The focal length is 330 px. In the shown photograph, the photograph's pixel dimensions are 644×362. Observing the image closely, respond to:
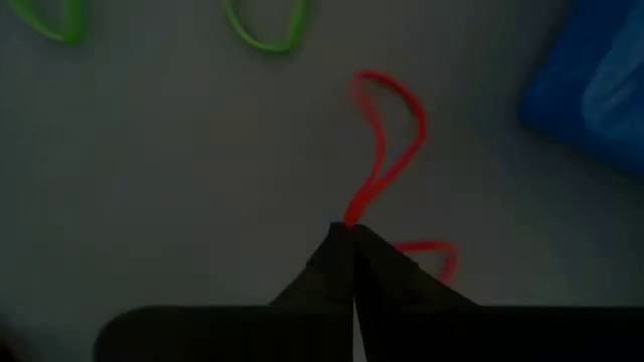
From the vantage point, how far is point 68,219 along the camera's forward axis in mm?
156

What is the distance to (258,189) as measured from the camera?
156 millimetres

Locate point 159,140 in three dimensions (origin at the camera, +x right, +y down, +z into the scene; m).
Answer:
(-0.077, -0.020, 0.152)

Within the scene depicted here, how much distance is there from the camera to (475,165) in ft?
0.509

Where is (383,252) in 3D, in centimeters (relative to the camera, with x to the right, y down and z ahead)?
(1.5, 1.7, 8.2)

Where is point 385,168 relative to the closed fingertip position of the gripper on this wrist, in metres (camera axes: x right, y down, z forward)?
(0.019, -0.026, 0.045)

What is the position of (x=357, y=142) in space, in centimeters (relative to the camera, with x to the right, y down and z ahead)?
(1.6, -2.0, 15.3)

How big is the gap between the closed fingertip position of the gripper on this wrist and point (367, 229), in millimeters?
10

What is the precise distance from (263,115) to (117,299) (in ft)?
0.385

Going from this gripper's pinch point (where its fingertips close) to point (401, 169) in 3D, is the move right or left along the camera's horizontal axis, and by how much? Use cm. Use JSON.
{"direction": "right", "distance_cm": 2.7}

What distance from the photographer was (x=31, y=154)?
151 millimetres

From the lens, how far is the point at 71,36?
5.65 inches

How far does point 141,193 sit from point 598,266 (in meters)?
0.229

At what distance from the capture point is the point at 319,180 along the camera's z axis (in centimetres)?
15.5

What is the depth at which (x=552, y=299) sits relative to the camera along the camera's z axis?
16.4cm

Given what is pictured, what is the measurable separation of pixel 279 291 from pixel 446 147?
4.22 inches

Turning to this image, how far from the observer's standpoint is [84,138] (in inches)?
5.95

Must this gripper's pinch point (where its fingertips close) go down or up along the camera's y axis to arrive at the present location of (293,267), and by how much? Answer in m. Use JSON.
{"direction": "down", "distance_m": 0.022}

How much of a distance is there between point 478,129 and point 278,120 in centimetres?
9.4

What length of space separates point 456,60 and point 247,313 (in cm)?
15.1

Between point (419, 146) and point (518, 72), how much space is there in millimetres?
57

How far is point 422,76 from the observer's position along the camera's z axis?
0.493ft
